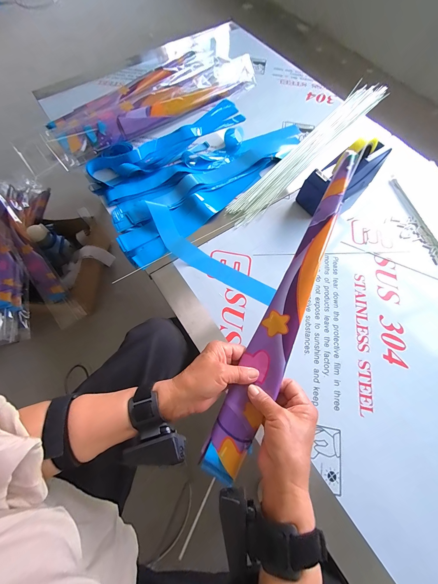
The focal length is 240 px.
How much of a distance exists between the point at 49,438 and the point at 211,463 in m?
0.186

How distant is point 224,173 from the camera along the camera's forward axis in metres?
0.638

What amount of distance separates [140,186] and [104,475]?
23.88 inches

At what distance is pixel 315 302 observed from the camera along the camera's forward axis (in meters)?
0.504

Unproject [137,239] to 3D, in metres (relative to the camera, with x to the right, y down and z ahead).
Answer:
(-0.190, -0.124, 0.560)

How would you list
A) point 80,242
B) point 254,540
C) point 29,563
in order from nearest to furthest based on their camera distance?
point 29,563
point 254,540
point 80,242

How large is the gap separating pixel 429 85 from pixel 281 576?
269.2 centimetres

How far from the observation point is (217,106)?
2.424ft

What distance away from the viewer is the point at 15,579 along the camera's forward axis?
16.8cm

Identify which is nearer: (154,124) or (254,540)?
(254,540)

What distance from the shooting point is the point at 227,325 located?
0.488m

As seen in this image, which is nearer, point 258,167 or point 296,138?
point 258,167

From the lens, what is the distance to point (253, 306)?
50.1 cm

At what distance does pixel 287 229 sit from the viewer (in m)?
0.578

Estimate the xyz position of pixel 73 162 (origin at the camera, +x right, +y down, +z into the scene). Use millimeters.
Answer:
(-374, -332, 618)

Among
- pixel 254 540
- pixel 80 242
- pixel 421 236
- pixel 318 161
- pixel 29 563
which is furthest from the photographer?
pixel 80 242

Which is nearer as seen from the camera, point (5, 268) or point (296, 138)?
point (296, 138)

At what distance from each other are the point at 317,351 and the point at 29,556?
1.471 ft

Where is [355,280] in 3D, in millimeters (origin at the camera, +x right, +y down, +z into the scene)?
(299, -25, 525)

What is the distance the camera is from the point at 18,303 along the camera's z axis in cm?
80.3

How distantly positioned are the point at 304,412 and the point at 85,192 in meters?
1.336

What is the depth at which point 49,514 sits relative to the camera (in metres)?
0.222

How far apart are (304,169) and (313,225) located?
0.371 meters
